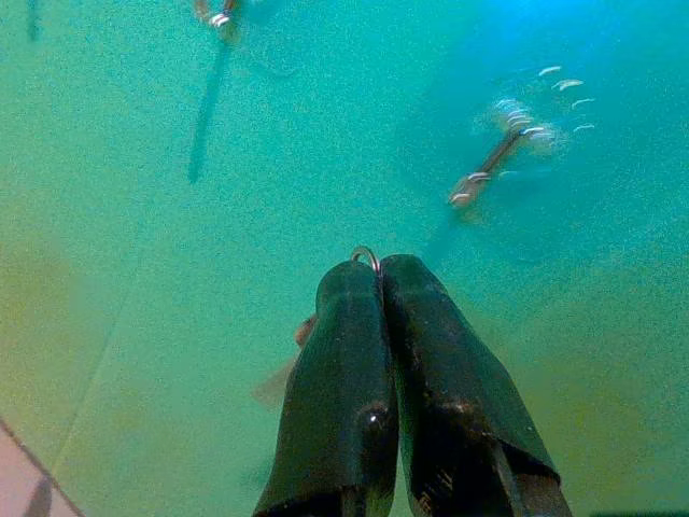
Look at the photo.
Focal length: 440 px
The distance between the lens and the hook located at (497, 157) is 4.9 inches.
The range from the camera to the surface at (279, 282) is 6.5 inches.
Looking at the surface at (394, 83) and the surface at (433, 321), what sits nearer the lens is the surface at (433, 321).
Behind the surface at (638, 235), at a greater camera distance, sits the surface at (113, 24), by 1.9 inches.
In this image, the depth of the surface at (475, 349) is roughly 2.7 inches.
